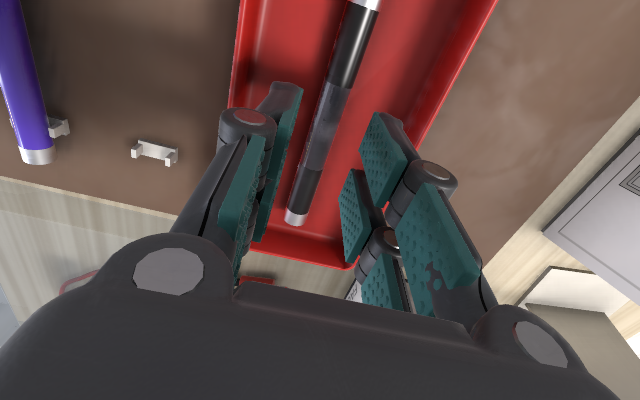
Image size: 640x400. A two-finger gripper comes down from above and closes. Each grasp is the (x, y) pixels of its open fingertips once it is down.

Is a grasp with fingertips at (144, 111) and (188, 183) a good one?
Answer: Yes

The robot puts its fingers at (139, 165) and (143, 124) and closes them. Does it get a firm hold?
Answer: Yes

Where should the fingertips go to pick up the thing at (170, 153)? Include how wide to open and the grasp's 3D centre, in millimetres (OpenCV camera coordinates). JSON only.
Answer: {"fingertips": [[111, 129], [201, 170]], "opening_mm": 56, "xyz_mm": [-103, -31, 189]}

